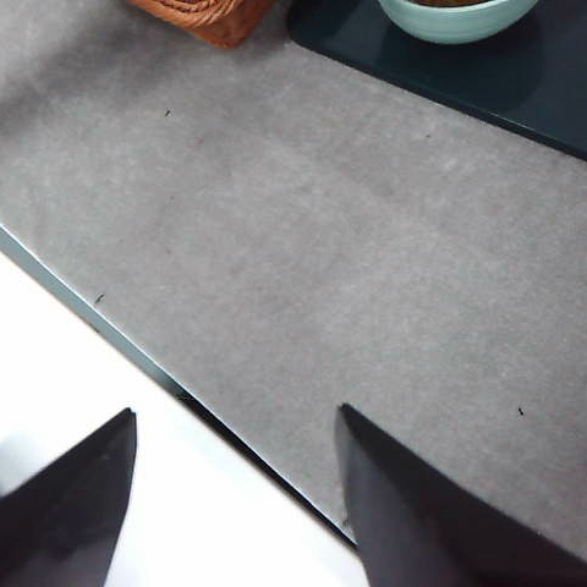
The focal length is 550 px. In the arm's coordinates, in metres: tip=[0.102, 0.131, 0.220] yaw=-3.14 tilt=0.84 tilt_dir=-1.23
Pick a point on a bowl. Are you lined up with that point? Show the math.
Bowl: pixel (456, 25)
Where the gripper would land if it went straight down: (361, 489)
Gap right in the picture ≈ 0.081 m
Gap up in the picture ≈ 0.253 m
Picture right, in the arm's axes = (cos(yaw), sin(yaw)) = (cos(-3.14), sin(-3.14)) = (-1.000, -0.002)
Picture up, in the arm's axes = (-sin(yaw), cos(yaw)) = (0.002, -1.000)
Move = gap right × picture right + gap up × picture up = 0.081 × (-1.000, -0.002) + 0.253 × (0.002, -1.000) = (-0.080, -0.253) m
Target = tip + move = (0.102, 0.131) + (-0.080, -0.253) = (0.022, -0.122) m
Distance to move = √((-0.080)² + (-0.253)²) = 0.265 m
Lined up (within 0.02 m)? 0.265 ≥ 0.02, so no
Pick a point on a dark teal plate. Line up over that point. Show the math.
Dark teal plate: pixel (537, 80)
Where the gripper would land if it went straight down: (361, 489)
Gap right in the picture ≈ 0.127 m
Gap up in the picture ≈ 0.239 m
Picture right, in the arm's axes = (cos(yaw), sin(yaw)) = (cos(-3.14), sin(-3.14)) = (-1.000, -0.002)
Picture up, in the arm's axes = (-sin(yaw), cos(yaw)) = (0.002, -1.000)
Move = gap right × picture right + gap up × picture up = 0.127 × (-1.000, -0.002) + 0.239 × (0.002, -1.000) = (-0.127, -0.239) m
Target = tip + move = (0.102, 0.131) + (-0.127, -0.239) = (-0.025, -0.108) m
Distance to move = √((-0.127)² + (-0.239)²) = 0.271 m
Lined up to begin with (within 0.02 m)? 0.271 ≥ 0.02, so no
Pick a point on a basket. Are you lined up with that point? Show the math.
Basket: pixel (221, 23)
Where the gripper would land if it went straight down: (361, 489)
Gap right in the picture ≈ -0.066 m
Gap up in the picture ≈ 0.305 m
Picture right, in the arm's axes = (cos(yaw), sin(yaw)) = (cos(-3.14), sin(-3.14)) = (-1.000, -0.002)
Picture up, in the arm's axes = (-sin(yaw), cos(yaw)) = (0.002, -1.000)
Move = gap right × picture right + gap up × picture up = -0.066 × (-1.000, -0.002) + 0.305 × (0.002, -1.000) = (0.067, -0.305) m
Target = tip + move = (0.102, 0.131) + (0.067, -0.305) = (0.169, -0.174) m
Distance to move = √(0.067² + (-0.305)²) = 0.312 m
Lined up (within 0.02 m)? 0.312 ≥ 0.02, so no
